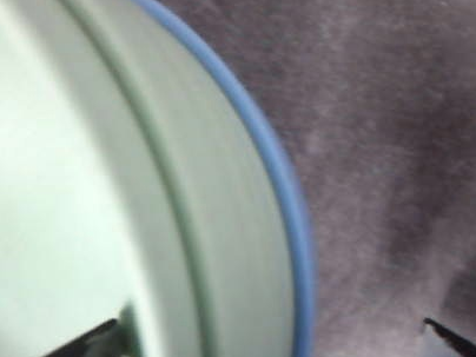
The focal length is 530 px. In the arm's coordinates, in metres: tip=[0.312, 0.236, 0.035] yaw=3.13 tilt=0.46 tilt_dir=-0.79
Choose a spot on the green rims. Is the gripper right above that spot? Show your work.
Green rims: at (182, 245)
Going straight down, the gripper lands at: (297, 315)
Offset right in the picture ≈ 0.009 m, after correcting for the viewing angle (in raw pixels, the point is left of the landing spot)
Offset up in the picture ≈ 0.027 m
Picture right, in the arm's axes = (cos(yaw), sin(yaw)) = (cos(3.13), sin(3.13)) = (-1.000, 0.012)
Picture up, in the arm's axes = (-sin(yaw), cos(yaw)) = (-0.012, -1.000)
Move = offset right × picture right + offset up × picture up = 0.009 × (-1.000, 0.012) + 0.027 × (-0.012, -1.000) = (-0.009, -0.027) m
Target = tip + move = (0.312, 0.236) + (-0.009, -0.027) = (0.303, 0.209) m
Distance to move = √((-0.009)² + (-0.027)²) = 0.028 m
Lined up (within 0.02 m)? 0.028 ≥ 0.02, so no
